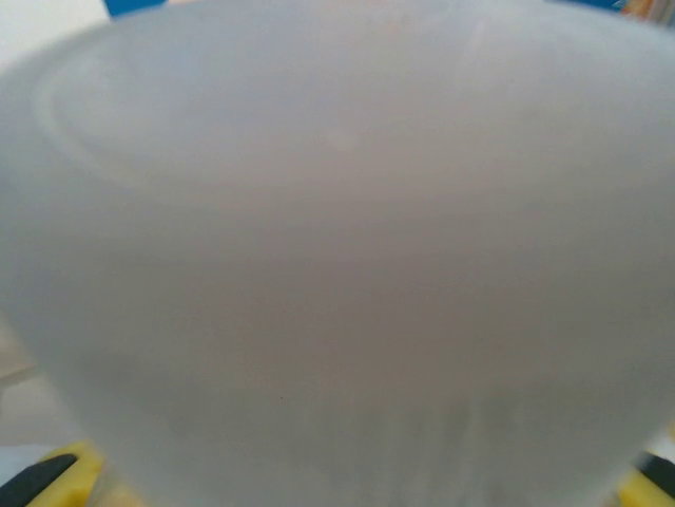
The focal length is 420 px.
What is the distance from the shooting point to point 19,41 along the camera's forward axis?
13.73 inches
